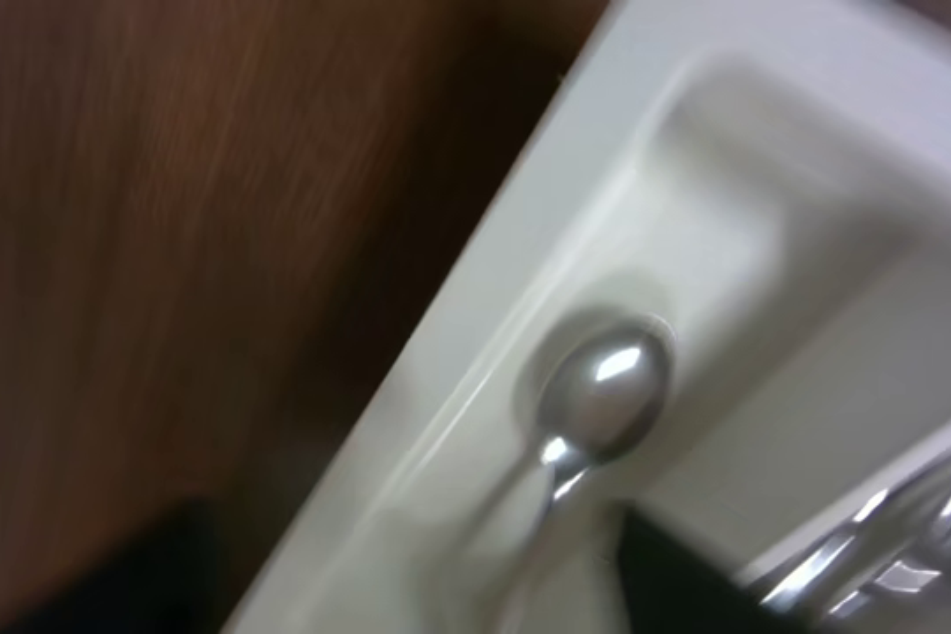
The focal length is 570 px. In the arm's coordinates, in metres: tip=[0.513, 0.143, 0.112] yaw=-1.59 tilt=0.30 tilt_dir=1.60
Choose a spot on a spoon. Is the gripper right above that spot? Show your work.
Spoon: pixel (604, 393)
Going straight down, the gripper lands at: (483, 338)
Error right in the image ≈ 0.037 m
Error up in the image ≈ -0.039 m
Image right, in the arm's axes = (cos(yaw), sin(yaw)) = (cos(-1.59), sin(-1.59)) = (-0.019, -1.000)
Image up, in the arm's axes = (-sin(yaw), cos(yaw)) = (1.000, -0.019)
Move = error right × image right + error up × image up = 0.037 × (-0.019, -1.000) + (-0.039) × (1.000, -0.019) = (-0.040, -0.036) m
Goal = tip + move = (0.513, 0.143) + (-0.040, -0.036) = (0.473, 0.107) m
Length of the move = √((-0.040)² + (-0.036)²) = 0.054 m
Lined up (within 0.02 m)? 0.054 ≥ 0.02, so no
